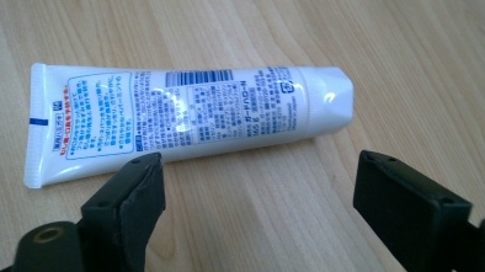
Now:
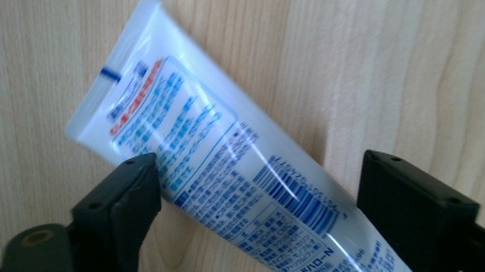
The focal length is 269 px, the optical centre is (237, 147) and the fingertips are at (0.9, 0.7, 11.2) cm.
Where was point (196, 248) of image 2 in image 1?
[181, 224]
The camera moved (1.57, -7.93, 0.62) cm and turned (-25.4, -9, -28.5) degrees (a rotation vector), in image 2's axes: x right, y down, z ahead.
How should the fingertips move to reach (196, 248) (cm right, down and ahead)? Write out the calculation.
In image 1: (181, 224)
Lens distortion: small
Without the rotation = (181, 224) rotated by (25.4, 9, 28.5) degrees = (223, 82)
Parallax in y = 82 - 248 = -166 px
Pixels from centre = 82 - 147 = -65 px
Depth = (focal length * move down - pixels from centre * move ahead) / parallax = (269 * (-7.93) - (-65) * 0.62) / (-166) = (-2133.17 - (-40.3)) / (-166) = -2092.87 / (-166) = 12.6 cm
Right of the camera = (x - centre x) * depth / focal length = (196 - 237) * 12.6 / 269 = -1.9 cm
Down from the camera = (y - centre y) * depth / focal length = (248 - 147) * 12.6 / 269 = 4.7 cm
Offset = (right, down, depth) - fingertips = (-1.9, 4.7, 12.6) - (0.9, 0.7, 11.2) = (-2.8, 4.0, 1.4) cm
Is that point where the fingertips would close? no
